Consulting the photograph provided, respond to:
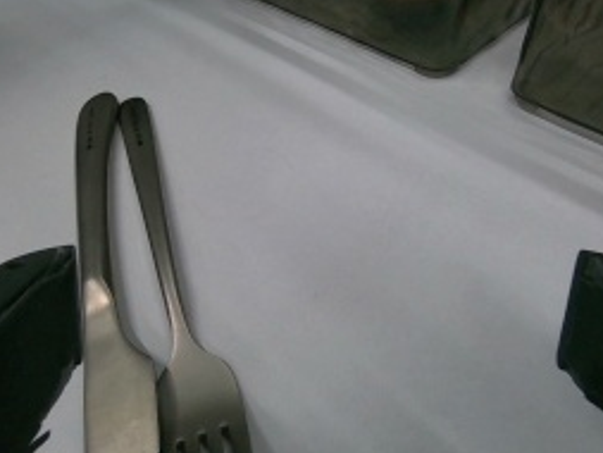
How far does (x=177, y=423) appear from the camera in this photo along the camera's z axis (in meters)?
0.13

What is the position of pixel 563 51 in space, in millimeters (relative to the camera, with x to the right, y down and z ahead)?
(87, -59, 178)

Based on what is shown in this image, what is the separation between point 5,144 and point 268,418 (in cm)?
17.1

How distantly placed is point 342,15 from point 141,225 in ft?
0.44

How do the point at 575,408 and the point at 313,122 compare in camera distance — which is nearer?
the point at 575,408

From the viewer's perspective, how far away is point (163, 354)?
0.480ft

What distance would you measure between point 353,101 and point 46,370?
168 millimetres

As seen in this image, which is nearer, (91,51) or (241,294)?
(241,294)

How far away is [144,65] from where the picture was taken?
0.817 feet

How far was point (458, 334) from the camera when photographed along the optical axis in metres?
0.14

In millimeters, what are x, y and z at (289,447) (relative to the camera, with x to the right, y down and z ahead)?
(-3, 55, 128)

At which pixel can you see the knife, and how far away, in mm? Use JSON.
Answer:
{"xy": [101, 334], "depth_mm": 148}

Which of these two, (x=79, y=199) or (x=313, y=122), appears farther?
(x=313, y=122)

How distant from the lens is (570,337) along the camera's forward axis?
80mm

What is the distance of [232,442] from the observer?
0.13 m

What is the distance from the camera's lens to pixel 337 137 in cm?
20.2

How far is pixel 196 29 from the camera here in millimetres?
266

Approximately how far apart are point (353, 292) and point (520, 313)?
46 millimetres
